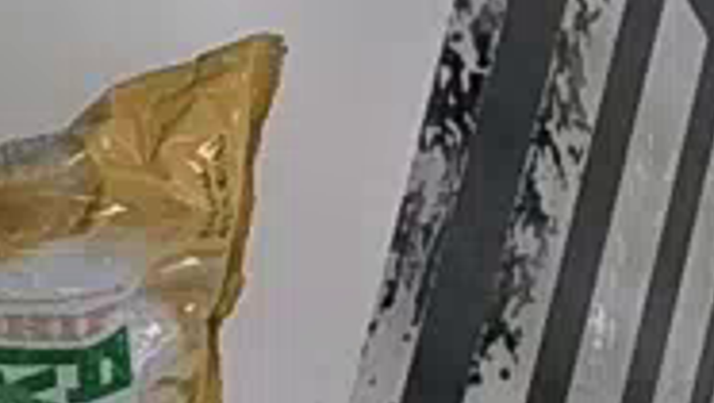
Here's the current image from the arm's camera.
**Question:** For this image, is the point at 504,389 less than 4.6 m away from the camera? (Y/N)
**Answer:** Y

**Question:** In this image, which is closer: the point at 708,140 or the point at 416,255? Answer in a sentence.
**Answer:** Between the point at 708,140 and the point at 416,255, the one that comes first in depth is the point at 416,255.

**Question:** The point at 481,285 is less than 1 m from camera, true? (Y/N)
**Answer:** N

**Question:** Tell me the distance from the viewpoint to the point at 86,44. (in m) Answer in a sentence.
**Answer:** The camera sees the point at 86,44 at a depth of 0.38 m.

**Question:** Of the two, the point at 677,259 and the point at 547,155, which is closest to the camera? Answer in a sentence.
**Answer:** Between the point at 547,155 and the point at 677,259, the nearer to the camera turns out to be the point at 547,155.

